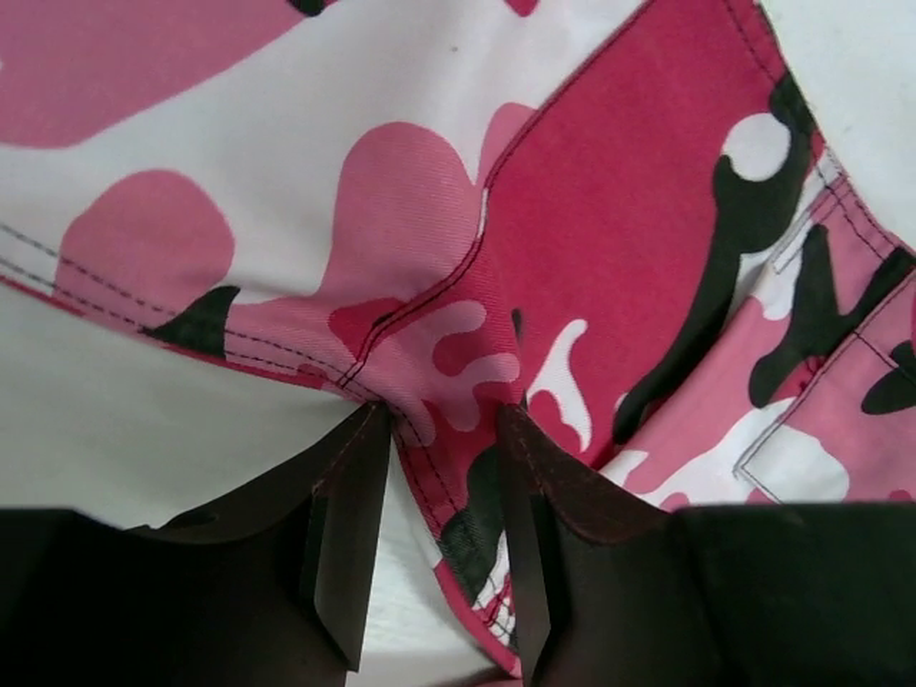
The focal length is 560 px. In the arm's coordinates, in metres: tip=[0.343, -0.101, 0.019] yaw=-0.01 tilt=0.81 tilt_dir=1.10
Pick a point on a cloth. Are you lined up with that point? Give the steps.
Cloth: pixel (450, 218)
Spot straight below the gripper: (435, 409)
Offset right in the picture ≈ 0.003 m
Offset up in the picture ≈ 0.050 m
Picture right, in the arm's axes = (cos(yaw), sin(yaw)) = (cos(-0.01), sin(-0.01)) = (1.000, -0.010)
Picture up, in the arm's axes = (-sin(yaw), cos(yaw)) = (0.010, 1.000)
Move = offset right * picture right + offset up * picture up = 0.003 * (1.000, -0.010) + 0.050 * (0.010, 1.000) = (0.004, 0.050) m
New position = tip + move = (0.343, -0.101) + (0.004, 0.050) = (0.347, -0.051) m
Distance to move = sqrt(0.004^2 + 0.050^2) = 0.050 m
Lined up (within 0.02 m)? 0.050 >= 0.02, so no
